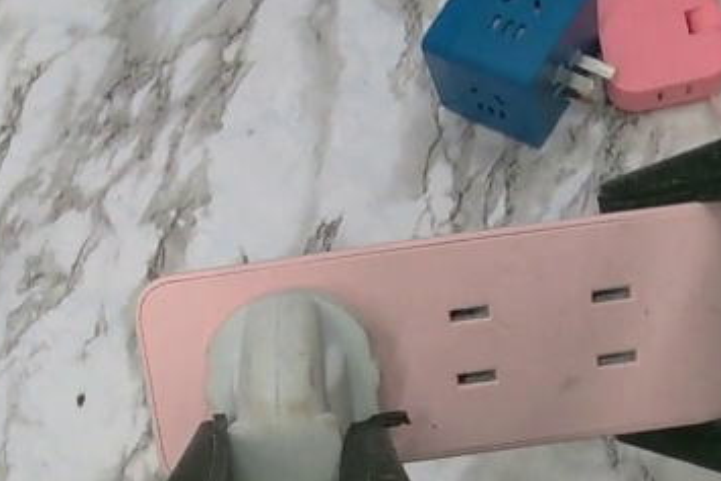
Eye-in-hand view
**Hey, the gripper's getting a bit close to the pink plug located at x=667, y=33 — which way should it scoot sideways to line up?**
right

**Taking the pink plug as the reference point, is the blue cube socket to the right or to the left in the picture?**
left

